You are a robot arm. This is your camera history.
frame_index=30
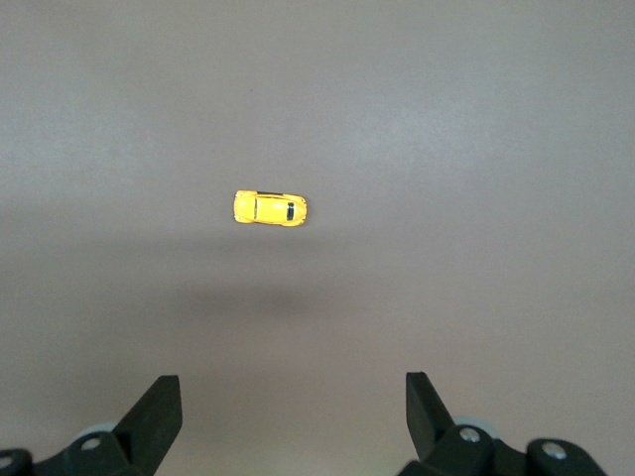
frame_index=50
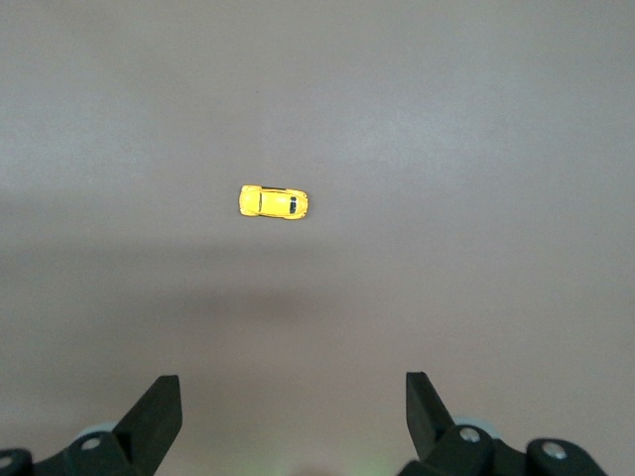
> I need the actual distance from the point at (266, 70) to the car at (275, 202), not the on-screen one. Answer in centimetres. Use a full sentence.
The real-world distance between the point at (266, 70) and the car at (275, 202) is approximately 20.4 centimeters.
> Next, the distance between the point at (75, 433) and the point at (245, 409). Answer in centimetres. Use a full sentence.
From the point at (75, 433) to the point at (245, 409) it is 32.4 centimeters.
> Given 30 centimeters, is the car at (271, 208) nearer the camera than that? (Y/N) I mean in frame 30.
N.
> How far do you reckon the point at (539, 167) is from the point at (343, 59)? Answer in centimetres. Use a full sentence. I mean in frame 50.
The real-world distance between the point at (539, 167) and the point at (343, 59) is approximately 34.0 centimeters.
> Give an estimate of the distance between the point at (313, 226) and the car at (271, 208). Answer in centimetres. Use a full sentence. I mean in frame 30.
Going straight from the point at (313, 226) to the car at (271, 208) covers 7.0 centimeters.
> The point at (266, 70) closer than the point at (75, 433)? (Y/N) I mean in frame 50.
Y.
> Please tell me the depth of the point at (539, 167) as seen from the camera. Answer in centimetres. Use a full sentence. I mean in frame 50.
Judging by eye, the point at (539, 167) is 58.3 centimeters from the camera.
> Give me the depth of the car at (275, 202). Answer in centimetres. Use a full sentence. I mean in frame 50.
Looking through the camera, the car at (275, 202) is about 59.1 centimeters away.
